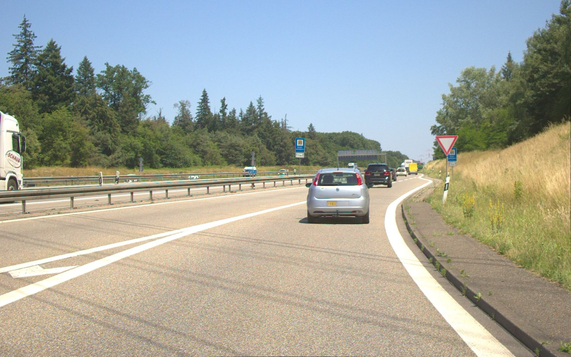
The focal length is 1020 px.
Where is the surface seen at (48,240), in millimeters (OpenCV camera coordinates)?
(-4679, 1298, 20321)

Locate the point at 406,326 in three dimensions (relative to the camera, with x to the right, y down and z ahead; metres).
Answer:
(1.19, 1.46, 9.91)

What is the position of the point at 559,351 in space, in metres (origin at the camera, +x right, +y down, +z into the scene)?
(2.18, 1.38, 8.05)

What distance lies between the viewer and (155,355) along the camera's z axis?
26.9 feet

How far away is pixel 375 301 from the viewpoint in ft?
38.7

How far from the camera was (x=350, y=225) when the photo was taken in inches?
1026

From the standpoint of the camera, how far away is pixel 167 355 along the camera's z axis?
26.6 ft

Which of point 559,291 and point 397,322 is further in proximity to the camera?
point 559,291

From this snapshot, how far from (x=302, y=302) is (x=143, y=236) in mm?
10579

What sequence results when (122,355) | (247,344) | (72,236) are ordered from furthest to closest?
1. (72,236)
2. (247,344)
3. (122,355)

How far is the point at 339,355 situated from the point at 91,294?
4.55 m

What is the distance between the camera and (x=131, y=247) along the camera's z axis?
61.7ft

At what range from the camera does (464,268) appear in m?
14.5

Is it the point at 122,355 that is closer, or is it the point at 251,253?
the point at 122,355

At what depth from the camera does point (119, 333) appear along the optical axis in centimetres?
923

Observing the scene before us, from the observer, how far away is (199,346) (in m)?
8.53

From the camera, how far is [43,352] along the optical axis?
8.16 meters

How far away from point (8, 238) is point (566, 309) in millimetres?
13348

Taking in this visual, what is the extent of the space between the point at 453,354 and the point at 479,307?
9.82ft

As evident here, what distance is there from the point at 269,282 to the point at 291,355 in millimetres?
5149

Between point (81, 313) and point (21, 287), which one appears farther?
point (21, 287)

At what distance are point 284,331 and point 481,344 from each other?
1.79 meters

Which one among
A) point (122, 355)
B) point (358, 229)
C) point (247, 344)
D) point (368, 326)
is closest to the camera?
point (122, 355)
